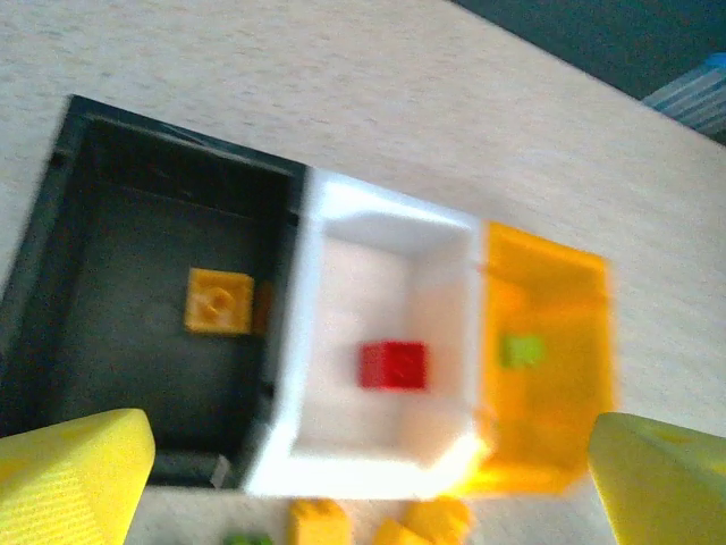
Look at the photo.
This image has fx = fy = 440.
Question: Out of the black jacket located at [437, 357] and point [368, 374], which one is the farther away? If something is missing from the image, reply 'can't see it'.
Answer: can't see it

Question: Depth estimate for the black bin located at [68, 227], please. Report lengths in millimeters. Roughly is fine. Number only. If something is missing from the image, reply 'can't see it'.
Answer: 214

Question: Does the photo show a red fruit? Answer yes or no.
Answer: No.

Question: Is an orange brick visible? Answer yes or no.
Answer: Yes.

